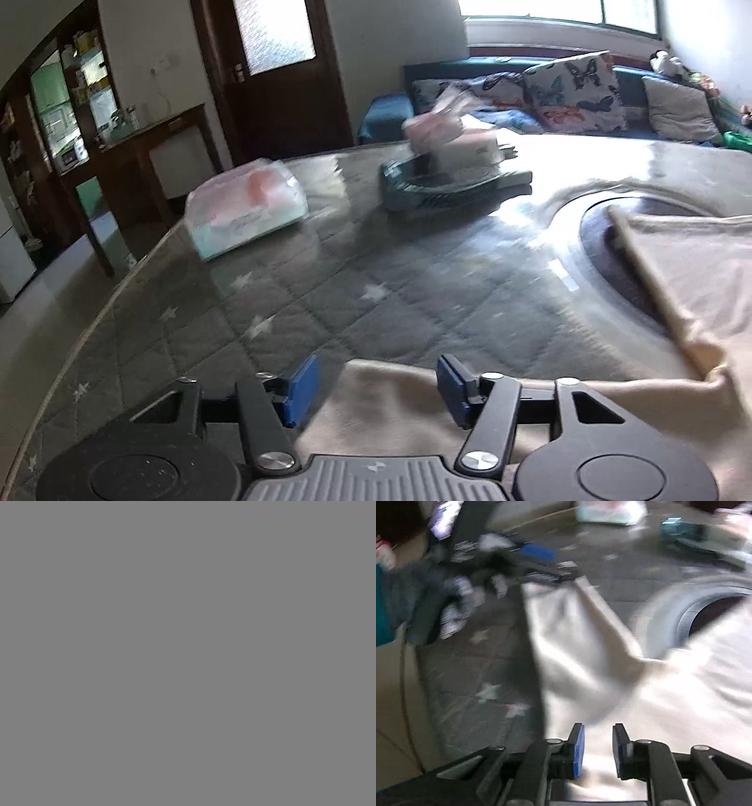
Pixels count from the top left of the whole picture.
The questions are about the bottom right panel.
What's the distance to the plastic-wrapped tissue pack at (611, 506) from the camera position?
That's 0.483 m.
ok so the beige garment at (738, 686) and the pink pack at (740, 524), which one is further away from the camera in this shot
The pink pack is more distant.
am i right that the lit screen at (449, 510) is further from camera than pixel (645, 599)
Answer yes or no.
No.
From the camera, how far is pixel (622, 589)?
Its depth is about 0.343 m.
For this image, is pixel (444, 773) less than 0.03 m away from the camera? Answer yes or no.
No.
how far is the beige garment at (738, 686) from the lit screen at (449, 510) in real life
0.325 m or so.
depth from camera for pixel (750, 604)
Roughly 0.278 m from the viewpoint.
